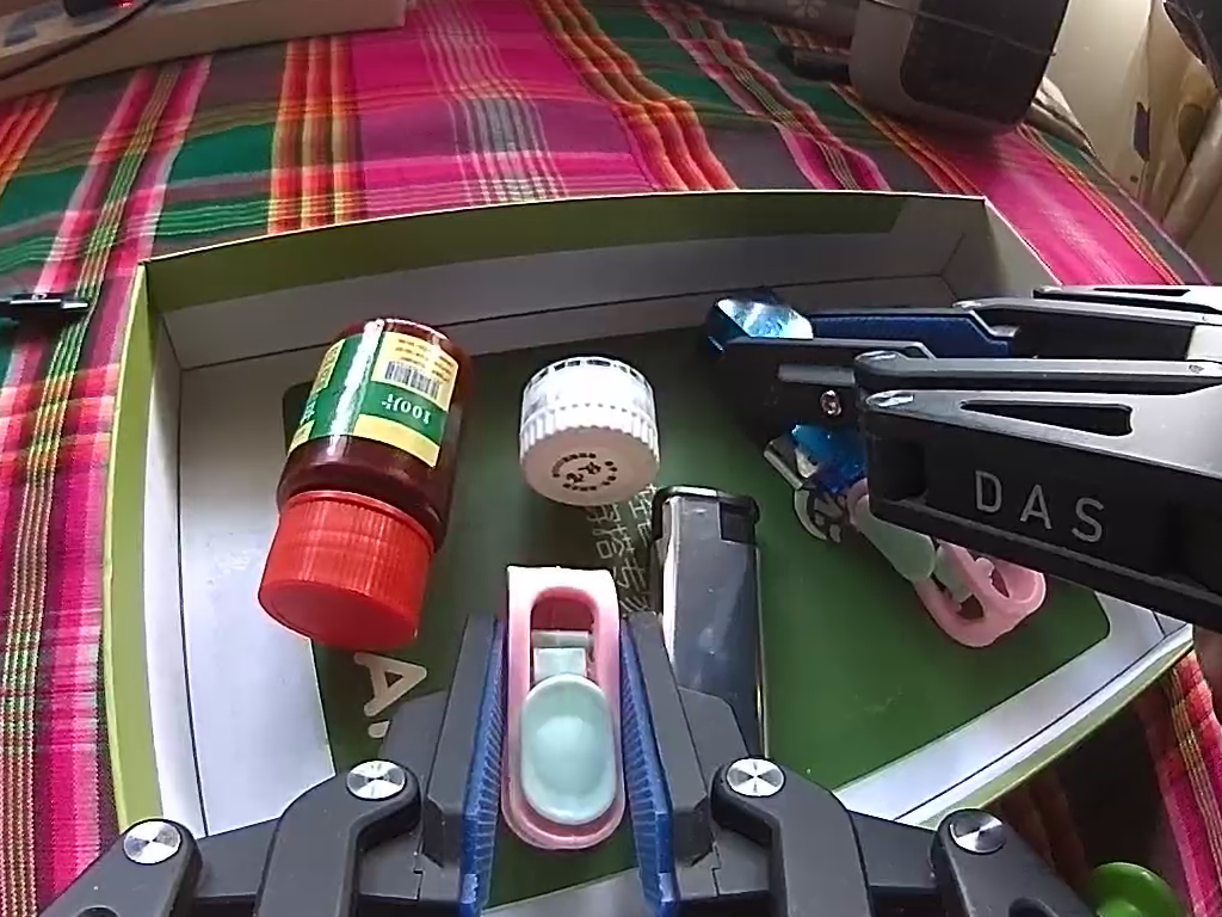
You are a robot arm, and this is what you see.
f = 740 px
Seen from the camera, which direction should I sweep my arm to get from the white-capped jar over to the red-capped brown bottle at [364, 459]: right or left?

left

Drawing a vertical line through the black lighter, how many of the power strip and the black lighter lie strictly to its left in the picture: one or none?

one

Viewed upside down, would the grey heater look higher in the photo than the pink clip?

no

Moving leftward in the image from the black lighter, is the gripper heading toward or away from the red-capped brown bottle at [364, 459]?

toward

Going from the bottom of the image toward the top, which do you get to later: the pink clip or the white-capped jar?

the white-capped jar

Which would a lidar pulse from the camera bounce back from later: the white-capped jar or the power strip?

the power strip

